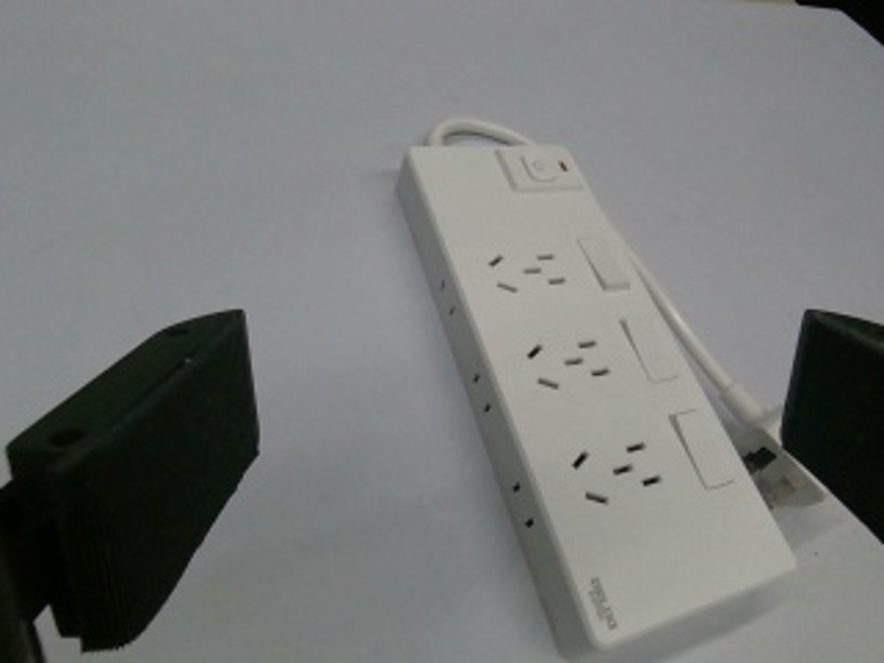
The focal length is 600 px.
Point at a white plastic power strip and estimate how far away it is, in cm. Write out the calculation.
Location: (587, 374)
Edge pixels: (495, 148), (684, 620)
Apparent size = √((684 − 495)² + (620 − 148)²) = 508 px
Real size ≈ 21.0 cm
Depth = focal length × real size ÷ apparent size = 600 × 21.0 ÷ 508 = 24.8 cm
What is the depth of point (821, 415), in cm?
9.0
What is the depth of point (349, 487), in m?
0.20
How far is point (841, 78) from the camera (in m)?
0.51
